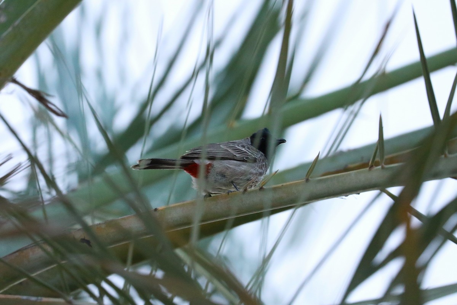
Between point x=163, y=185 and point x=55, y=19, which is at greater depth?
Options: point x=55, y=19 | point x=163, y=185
point x=163, y=185
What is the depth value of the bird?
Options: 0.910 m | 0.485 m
0.910 m
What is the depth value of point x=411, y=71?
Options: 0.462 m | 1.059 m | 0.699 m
0.699 m
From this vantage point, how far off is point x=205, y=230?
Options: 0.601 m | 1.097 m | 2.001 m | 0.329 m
0.601 m
